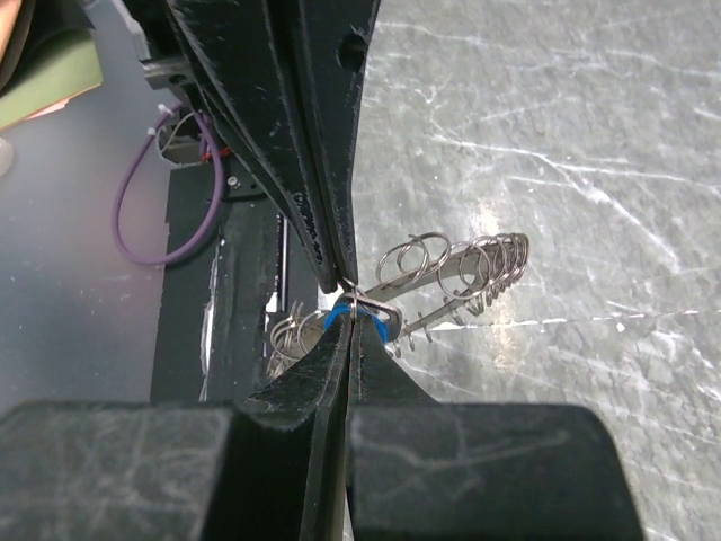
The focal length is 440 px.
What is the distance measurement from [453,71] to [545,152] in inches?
5.44

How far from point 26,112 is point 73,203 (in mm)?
169

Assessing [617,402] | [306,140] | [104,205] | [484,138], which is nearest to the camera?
[306,140]

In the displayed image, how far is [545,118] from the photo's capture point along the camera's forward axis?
0.437 metres

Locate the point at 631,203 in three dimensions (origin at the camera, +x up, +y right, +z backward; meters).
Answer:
(0.058, 0.235, -0.393)

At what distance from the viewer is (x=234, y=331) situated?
0.409 m

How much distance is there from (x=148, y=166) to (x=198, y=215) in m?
0.101

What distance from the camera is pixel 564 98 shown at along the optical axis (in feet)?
1.449

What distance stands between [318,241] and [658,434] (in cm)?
32.8

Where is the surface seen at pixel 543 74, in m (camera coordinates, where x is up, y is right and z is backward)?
(0.200, 0.181, -0.455)

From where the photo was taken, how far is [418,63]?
48.6 cm

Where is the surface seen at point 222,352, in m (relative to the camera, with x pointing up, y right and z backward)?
(-0.077, -0.134, -0.403)

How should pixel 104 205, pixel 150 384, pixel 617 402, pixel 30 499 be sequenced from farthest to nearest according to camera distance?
pixel 104 205 > pixel 150 384 > pixel 617 402 > pixel 30 499

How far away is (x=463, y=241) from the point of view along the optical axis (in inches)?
15.95

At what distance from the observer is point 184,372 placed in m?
0.402

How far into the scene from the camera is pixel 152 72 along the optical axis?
14.8 cm

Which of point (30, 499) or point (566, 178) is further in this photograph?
point (566, 178)

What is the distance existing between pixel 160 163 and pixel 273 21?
1.463 ft

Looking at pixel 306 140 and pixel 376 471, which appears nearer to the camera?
pixel 376 471

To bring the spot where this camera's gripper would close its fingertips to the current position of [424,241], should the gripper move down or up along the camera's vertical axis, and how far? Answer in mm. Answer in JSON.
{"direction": "up", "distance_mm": 43}

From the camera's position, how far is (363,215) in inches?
17.03

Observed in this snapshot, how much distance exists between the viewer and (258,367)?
0.395 metres

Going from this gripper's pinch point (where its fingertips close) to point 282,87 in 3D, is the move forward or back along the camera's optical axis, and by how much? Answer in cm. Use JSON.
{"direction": "back", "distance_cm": 3.9}

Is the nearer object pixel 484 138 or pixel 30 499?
pixel 30 499

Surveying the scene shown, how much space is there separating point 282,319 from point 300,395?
1.098ft

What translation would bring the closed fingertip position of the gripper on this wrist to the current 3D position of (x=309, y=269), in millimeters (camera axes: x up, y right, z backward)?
(17, -51, -272)

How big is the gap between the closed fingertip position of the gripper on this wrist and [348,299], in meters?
0.012
